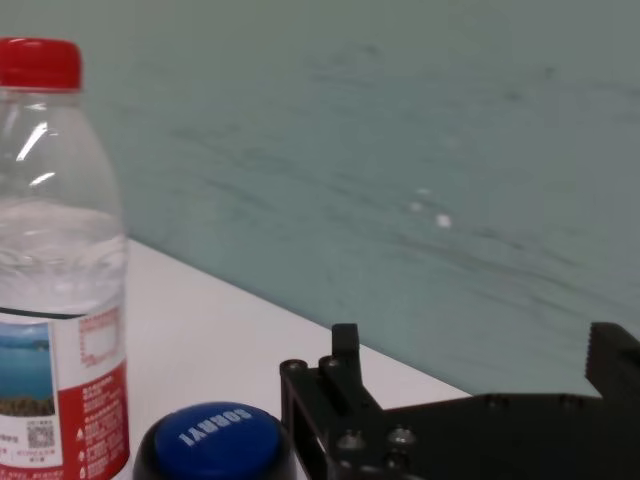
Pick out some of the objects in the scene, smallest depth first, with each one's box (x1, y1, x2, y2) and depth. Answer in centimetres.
clear plastic water bottle: [0, 38, 129, 480], 25.3 cm
blue push button: [154, 403, 281, 480], 31.2 cm

